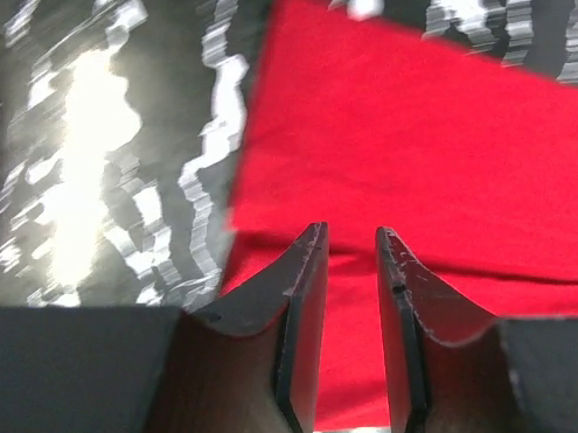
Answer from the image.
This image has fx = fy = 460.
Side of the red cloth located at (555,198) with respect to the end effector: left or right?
Right.
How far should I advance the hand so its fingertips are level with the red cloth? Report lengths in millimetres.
99 millimetres.
